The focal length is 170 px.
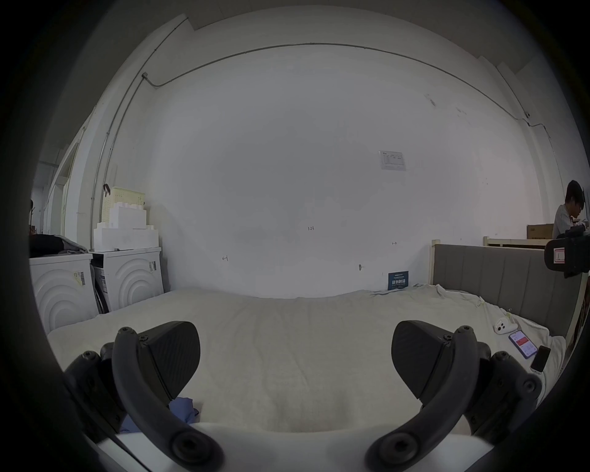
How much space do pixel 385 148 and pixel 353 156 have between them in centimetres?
28.7

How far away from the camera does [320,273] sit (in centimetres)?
117.4

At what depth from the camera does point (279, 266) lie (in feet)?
3.925

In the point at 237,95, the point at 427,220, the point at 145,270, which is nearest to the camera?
the point at 145,270

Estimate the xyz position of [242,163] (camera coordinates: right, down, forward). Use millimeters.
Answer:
(-407, -561, 1226)

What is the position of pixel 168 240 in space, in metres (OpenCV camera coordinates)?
(-1.133, 0.034, 1.285)

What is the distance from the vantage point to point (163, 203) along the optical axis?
129.4cm

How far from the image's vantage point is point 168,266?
128.3 centimetres

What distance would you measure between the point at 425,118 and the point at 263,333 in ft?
6.854

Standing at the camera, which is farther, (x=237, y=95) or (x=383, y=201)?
(x=237, y=95)

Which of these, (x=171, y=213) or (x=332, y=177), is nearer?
(x=332, y=177)

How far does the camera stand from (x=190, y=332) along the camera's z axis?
0.236 feet

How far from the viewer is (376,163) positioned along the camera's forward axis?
3.760 ft

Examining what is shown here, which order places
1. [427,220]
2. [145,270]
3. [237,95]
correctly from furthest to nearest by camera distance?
1. [237,95]
2. [427,220]
3. [145,270]

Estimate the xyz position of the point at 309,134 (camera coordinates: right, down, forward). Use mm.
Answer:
(104, -785, 1184)

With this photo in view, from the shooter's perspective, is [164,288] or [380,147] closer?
[380,147]

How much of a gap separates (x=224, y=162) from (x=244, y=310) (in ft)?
3.605

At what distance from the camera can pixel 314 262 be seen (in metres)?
1.179

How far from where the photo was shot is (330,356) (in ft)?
1.563

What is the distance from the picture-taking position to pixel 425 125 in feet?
3.584

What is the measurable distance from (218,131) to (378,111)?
1398 mm

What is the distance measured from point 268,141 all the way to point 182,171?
2.666ft

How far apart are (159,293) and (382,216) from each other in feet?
6.045
